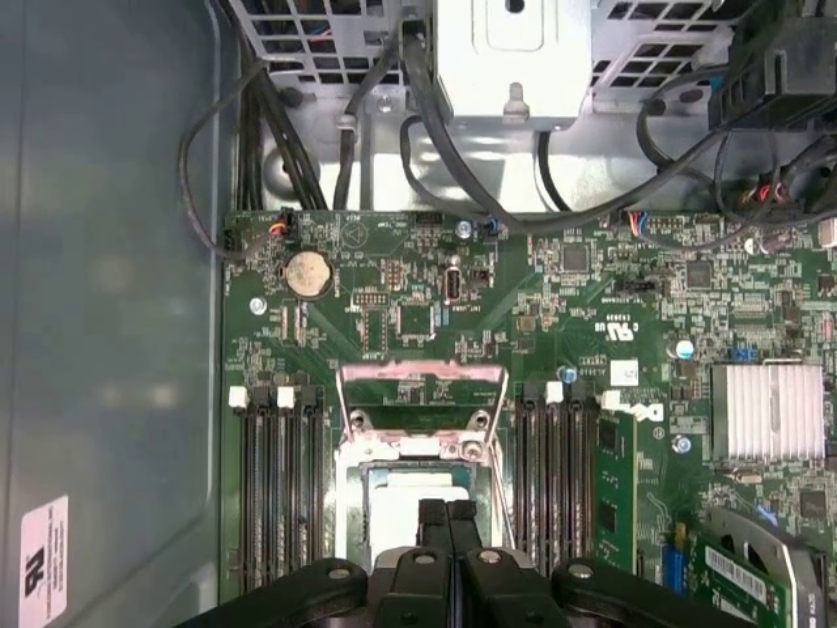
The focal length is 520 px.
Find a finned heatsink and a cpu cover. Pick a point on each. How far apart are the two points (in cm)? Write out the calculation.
Finned heatsink: pixel (769, 410), depth ≈ 23.0 cm
Cpu cover: pixel (423, 378), depth ≈ 23.3 cm
Offset across the image ≈ 15.6 cm
Depth offset = 23.3 − 23.0 = 0.3 cm
Straight-line distance = √(offset across the image² + depth offset²) = √(15.6² + 0.3²) = 15.6 cm
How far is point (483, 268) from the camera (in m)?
0.239
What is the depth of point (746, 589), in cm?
18.3
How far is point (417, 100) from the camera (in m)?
0.173
